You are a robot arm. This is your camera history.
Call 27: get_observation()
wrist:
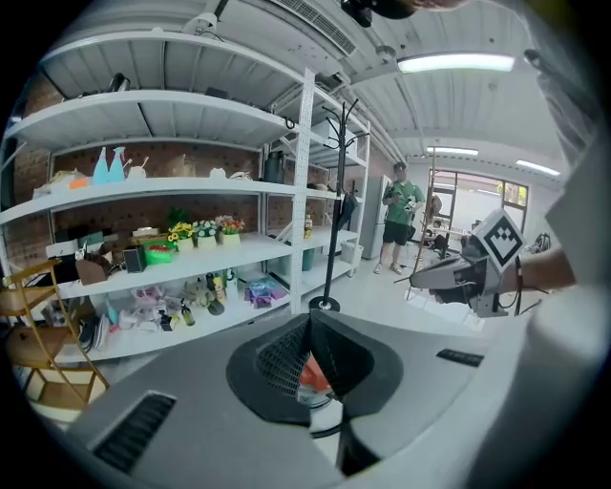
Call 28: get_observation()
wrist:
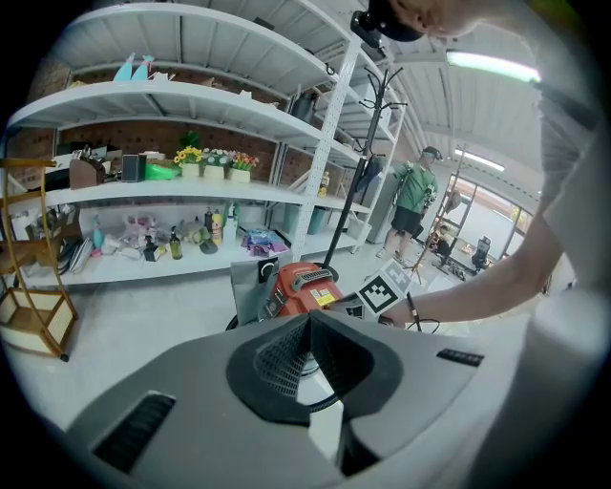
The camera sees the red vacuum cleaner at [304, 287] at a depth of 0.42 metres.
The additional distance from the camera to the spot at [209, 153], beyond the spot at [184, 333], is 0.17 metres.
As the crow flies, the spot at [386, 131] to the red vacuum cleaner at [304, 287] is 1.60 metres.
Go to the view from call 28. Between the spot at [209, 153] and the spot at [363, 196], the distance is 2.43 metres.
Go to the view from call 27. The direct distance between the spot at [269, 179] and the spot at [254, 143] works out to 0.54 metres.
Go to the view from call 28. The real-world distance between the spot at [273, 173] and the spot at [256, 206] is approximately 0.37 metres.
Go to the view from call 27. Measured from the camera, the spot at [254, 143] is 1.06 metres away.
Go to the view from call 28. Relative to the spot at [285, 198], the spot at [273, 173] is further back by 0.42 metres.
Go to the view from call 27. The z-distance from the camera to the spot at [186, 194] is 0.95 metres.
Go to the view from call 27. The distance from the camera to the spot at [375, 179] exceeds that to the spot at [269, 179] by 1.32 metres.
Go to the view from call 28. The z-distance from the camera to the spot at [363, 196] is 2.47 metres.
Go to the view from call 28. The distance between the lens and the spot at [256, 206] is 1.38 metres.
